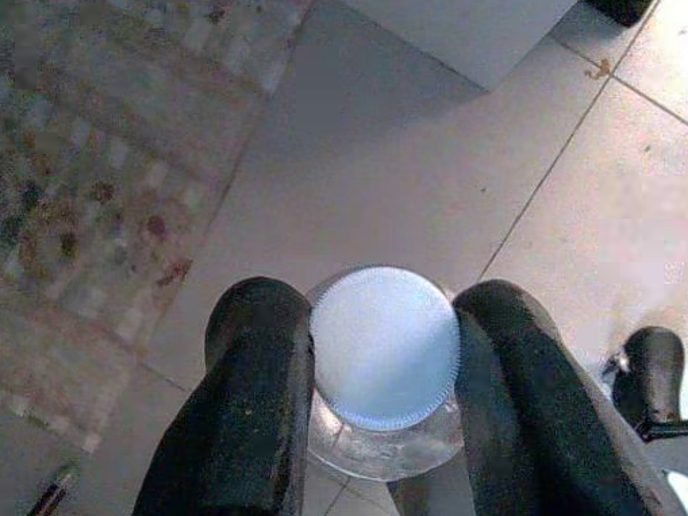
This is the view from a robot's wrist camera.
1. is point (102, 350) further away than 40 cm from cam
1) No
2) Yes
2)
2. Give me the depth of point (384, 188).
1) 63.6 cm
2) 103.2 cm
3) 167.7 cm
1)
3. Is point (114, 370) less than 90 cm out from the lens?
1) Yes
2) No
1)
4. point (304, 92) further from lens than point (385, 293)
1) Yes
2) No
1)
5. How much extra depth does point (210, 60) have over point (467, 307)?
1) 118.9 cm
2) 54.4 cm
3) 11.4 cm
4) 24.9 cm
2)
